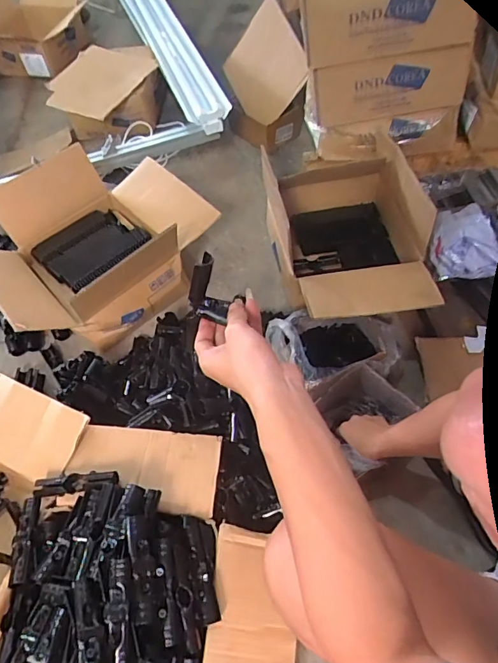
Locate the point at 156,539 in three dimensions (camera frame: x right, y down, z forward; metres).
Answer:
(-0.129, 0.292, 0.634)

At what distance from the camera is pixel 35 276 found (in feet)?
3.399

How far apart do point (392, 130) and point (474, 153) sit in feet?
0.756

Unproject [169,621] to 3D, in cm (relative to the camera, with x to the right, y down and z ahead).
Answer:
(-10.5, 38.6, 60.0)

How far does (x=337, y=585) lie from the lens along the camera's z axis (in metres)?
0.349

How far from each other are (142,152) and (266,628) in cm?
113.1

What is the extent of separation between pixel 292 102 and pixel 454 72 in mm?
519

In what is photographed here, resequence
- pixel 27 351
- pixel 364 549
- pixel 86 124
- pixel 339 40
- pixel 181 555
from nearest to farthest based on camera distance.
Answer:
1. pixel 364 549
2. pixel 181 555
3. pixel 339 40
4. pixel 27 351
5. pixel 86 124

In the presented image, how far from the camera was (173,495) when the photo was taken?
2.402ft

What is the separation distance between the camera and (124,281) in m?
0.930

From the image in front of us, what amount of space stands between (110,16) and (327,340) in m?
1.838

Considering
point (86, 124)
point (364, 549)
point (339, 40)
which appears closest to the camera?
point (364, 549)

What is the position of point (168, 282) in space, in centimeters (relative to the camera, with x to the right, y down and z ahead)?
(-18.5, -11.2, 103.7)

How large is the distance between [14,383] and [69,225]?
46.5 centimetres

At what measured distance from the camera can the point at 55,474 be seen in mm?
759

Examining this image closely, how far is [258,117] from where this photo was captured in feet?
4.345

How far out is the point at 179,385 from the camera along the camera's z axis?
0.810 metres

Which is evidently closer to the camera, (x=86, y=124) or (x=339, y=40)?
(x=339, y=40)

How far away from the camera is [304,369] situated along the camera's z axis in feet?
2.821

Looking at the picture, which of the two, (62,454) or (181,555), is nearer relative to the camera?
(181,555)

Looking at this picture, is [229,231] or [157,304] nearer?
[157,304]

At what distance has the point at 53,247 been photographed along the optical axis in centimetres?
108.7

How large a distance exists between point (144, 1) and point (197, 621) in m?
1.814
